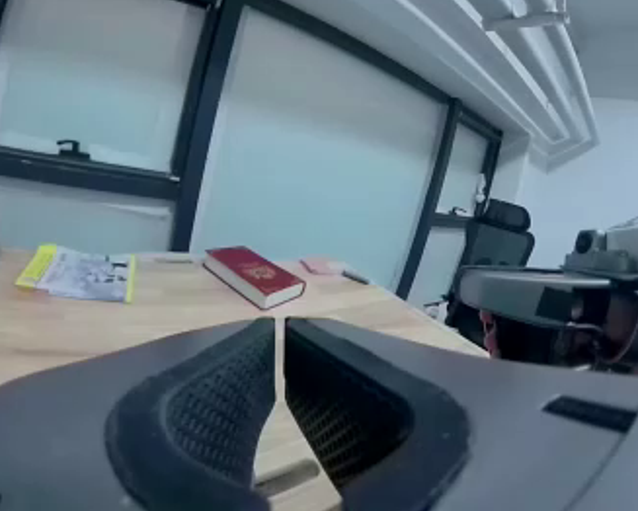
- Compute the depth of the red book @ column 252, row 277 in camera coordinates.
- Approximately 0.82 m.
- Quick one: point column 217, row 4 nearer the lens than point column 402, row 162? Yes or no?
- Yes.
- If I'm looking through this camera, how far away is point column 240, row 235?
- Approximately 1.41 m.
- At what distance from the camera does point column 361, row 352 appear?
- Approximately 0.09 m.
